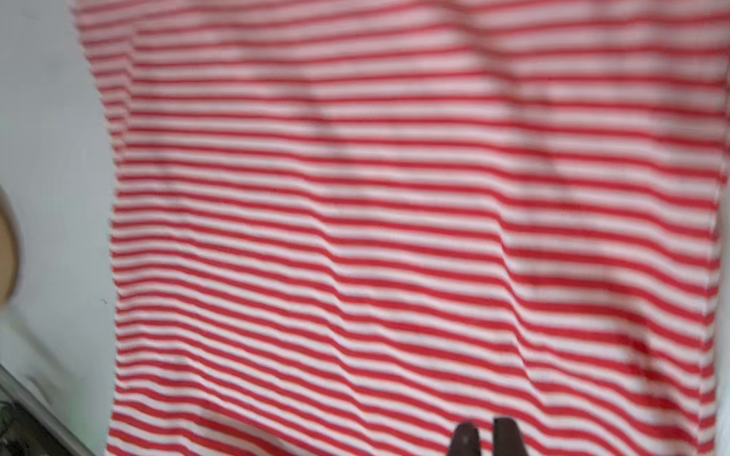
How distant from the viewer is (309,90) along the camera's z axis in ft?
0.831

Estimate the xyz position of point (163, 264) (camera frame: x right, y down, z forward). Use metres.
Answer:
(-0.128, 0.021, 0.364)

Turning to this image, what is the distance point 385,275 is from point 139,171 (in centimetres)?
20.8

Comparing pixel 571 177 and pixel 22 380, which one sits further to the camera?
pixel 22 380

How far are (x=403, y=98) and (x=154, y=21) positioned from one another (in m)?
0.193

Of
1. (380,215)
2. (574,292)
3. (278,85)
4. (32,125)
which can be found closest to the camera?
(574,292)

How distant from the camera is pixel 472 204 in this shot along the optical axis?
204mm

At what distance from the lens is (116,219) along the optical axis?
0.393 metres

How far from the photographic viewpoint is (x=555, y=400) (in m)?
0.196

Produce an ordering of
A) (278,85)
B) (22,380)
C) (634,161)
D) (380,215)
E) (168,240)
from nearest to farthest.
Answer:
(634,161) < (380,215) < (278,85) < (168,240) < (22,380)

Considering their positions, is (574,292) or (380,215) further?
(380,215)

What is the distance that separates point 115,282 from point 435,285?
0.279m

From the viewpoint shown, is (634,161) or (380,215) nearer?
(634,161)

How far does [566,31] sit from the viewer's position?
16.3cm

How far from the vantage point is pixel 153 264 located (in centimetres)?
37.2

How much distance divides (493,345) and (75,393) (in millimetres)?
409

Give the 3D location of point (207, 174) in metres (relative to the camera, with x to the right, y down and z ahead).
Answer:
(-0.091, -0.033, 0.319)

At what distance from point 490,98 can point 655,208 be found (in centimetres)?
7.8

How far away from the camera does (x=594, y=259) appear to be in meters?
0.173

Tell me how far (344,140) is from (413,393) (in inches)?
4.88

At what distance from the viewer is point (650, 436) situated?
0.172m

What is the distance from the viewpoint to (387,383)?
255 mm

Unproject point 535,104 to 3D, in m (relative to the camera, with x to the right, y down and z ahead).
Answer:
(0.069, -0.047, 0.177)
